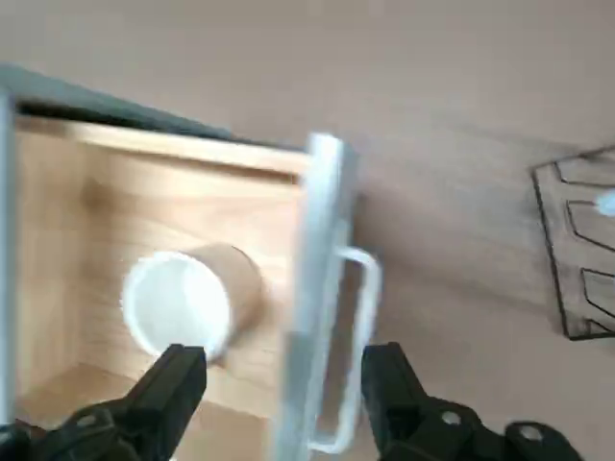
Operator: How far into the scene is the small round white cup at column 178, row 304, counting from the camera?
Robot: Roughly 37.0 cm
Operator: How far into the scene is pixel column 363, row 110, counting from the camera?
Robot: Roughly 49.9 cm
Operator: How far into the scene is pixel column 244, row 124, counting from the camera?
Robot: Roughly 54.1 cm
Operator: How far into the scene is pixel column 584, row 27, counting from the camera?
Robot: Roughly 42.7 cm
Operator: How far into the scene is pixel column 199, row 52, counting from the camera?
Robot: Roughly 54.2 cm
